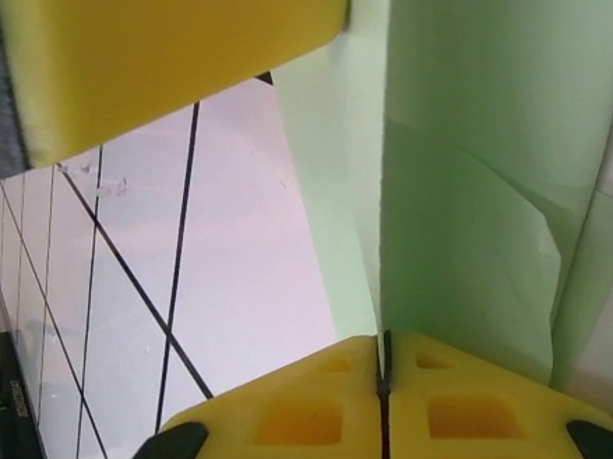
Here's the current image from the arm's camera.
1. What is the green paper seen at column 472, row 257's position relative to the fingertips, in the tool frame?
To bring the fingertips to the green paper seen at column 472, row 257, the gripper must move 1.4 centimeters right, 2.0 centimeters up and 0.4 centimeters forward.
